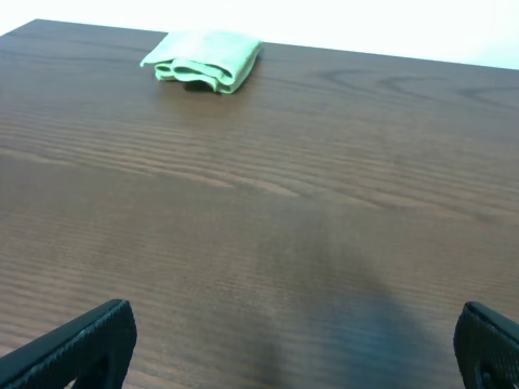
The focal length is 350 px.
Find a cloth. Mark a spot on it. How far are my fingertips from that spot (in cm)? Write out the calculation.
Where the fingertips would meet: at (289, 319), depth ≈ 9.5 cm
Cloth: at (209, 57), depth ≈ 43.7 cm
Forward = object depth − fingertip depth = 43.7 − 9.5 = 34.2 cm
Right of the fingertips ≈ -10.3 cm
Down from the fingertips ≈ -20.5 cm
Straight-line distance = √(forward² + right² + down²) = √(34.2² + (-10.3)² + (-20.5)²) = 41.2 cm
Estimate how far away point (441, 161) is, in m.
0.373
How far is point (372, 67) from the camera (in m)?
0.529
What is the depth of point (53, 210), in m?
0.300
